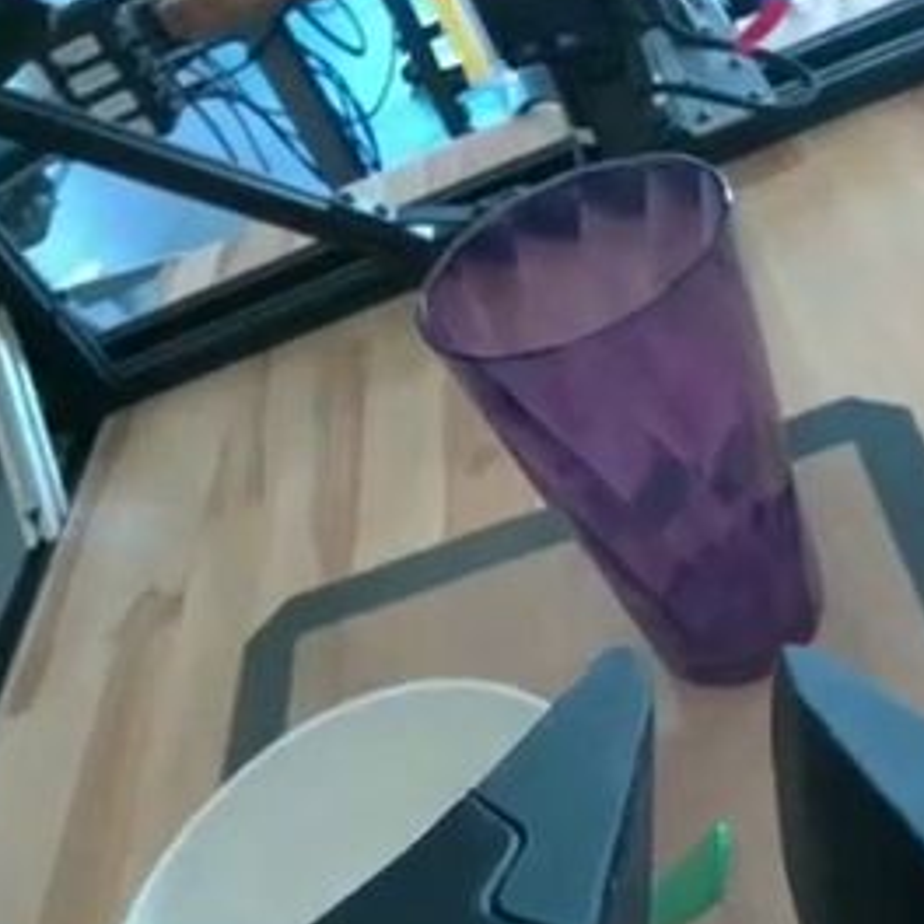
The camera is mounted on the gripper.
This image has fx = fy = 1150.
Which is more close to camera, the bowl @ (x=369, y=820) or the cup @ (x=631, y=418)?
The cup.

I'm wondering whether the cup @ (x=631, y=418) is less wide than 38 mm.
No.

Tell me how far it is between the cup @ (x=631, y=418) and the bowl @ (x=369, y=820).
Approximately 15 cm.

